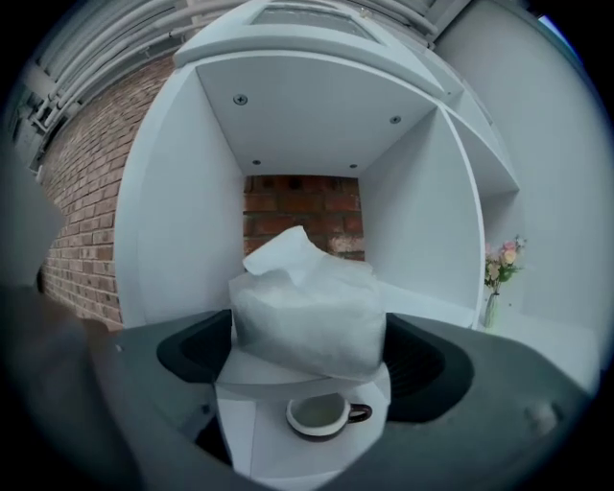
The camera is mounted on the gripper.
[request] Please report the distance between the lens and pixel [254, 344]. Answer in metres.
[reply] 0.07 metres.
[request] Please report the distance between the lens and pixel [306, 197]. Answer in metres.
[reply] 0.38 metres.
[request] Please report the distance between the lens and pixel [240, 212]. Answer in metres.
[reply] 0.25 metres.
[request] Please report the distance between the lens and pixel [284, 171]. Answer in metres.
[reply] 0.28 metres.
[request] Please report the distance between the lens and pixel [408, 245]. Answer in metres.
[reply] 0.18 metres.
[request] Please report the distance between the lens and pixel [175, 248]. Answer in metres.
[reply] 0.08 metres.
